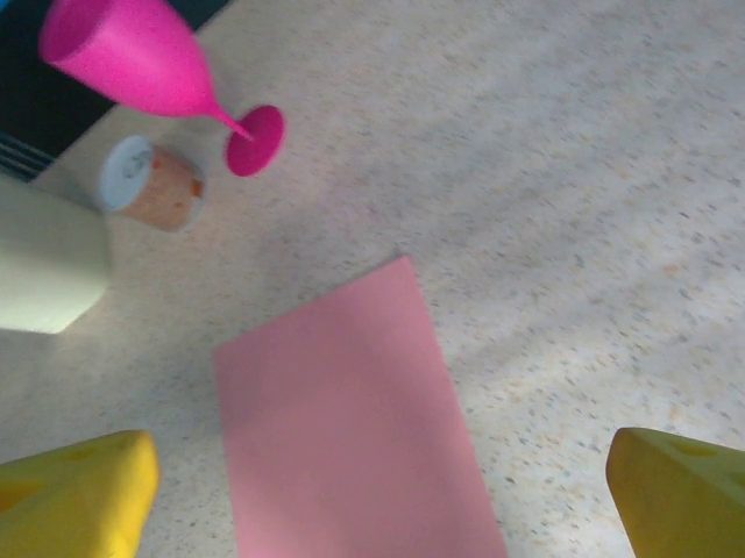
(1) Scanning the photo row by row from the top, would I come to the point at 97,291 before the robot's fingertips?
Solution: Yes.
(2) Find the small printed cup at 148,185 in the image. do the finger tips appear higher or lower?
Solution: Lower.
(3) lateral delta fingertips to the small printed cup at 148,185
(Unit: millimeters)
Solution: Left: 203 millimeters.
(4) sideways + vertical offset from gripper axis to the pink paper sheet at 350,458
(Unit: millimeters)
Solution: Left: 18 millimeters; down: 169 millimeters.
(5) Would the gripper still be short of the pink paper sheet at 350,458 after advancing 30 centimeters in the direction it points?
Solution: No.
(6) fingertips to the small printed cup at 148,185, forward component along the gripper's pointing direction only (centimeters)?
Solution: 32.9 centimeters.
